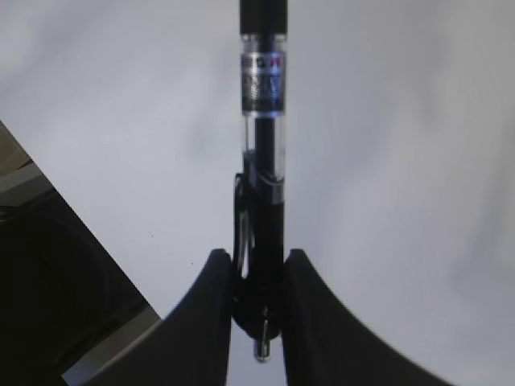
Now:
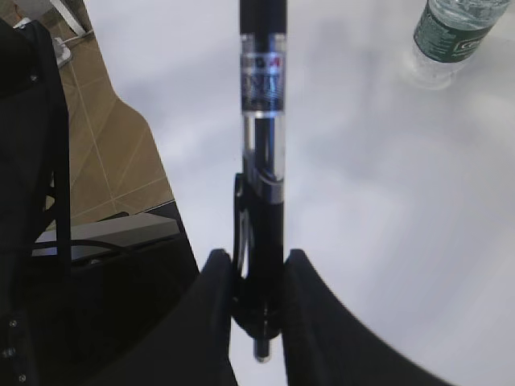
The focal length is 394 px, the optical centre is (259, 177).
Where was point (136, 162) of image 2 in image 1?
hidden
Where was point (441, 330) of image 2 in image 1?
[346, 193]
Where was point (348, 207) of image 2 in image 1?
[218, 88]
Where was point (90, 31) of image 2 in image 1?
out of view
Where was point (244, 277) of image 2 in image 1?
moved
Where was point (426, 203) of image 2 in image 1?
[304, 56]
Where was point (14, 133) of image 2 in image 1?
out of view
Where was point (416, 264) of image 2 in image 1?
[307, 131]
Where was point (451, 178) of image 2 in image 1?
[325, 19]
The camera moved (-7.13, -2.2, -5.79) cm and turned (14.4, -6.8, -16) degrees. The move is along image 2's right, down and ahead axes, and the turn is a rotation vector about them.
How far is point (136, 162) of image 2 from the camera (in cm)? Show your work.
Match in image 1: hidden, so can't triangulate
Depth by eye ≈ 126.4 cm
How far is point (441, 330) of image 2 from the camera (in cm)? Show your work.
Match in image 1: (346, 193)
Lens distortion: small
With the camera's turn undone = (346, 193) rotated by (-14.4, 6.8, 16) degrees = (379, 329)
Parallax in x = 379 − 441 = -62 px
Pixels from centre = 379 − 259 = 120 px
Depth = (focal length × move right − pixels from centre × move ahead) / parallax = (394 × (-7.13) − 120 × (-5.79)) / (-62) = (-2809.22 − (-694.8)) / (-62) = -2114.42 / (-62) = 34.1 cm
